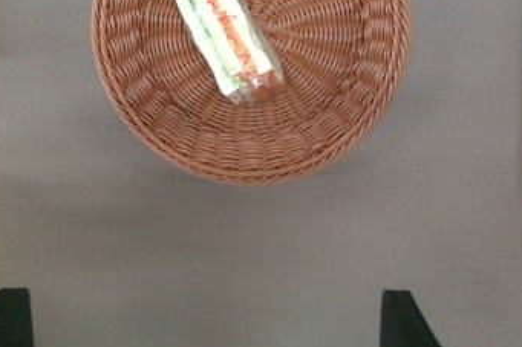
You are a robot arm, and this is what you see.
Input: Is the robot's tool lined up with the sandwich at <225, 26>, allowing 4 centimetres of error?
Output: No.
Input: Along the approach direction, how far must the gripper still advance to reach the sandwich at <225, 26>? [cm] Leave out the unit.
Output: 35.7
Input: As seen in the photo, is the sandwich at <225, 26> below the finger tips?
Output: No.
